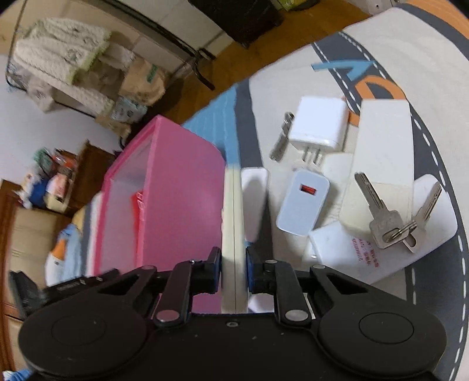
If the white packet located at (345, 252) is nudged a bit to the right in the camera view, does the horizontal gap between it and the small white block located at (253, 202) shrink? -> No
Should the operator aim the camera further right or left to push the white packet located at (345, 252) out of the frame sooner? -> Left
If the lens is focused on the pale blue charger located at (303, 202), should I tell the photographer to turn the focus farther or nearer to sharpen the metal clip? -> Farther
